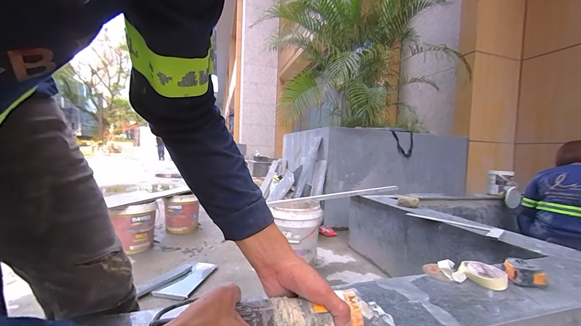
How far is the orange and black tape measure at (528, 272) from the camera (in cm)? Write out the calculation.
Edge pixels: (504, 269), (547, 277)
Real size ≈ 10.2 cm
Apparent size = sqrt((547 - 504)^2 + (277 - 269)^2) = 44 px
Focal length ≈ 250 px
Depth = focal length * real size / apparent size = 250 * 10.2 / 44 = 58.0 cm
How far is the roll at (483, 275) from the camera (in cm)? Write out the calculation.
Edge pixels: (459, 265), (508, 284)
Real size ≈ 12.4 cm
Apparent size = sqrt((508 - 459)^2 + (284 - 265)^2) = 53 px
Depth = focal length * real size / apparent size = 250 * 12.4 / 53 = 58.5 cm
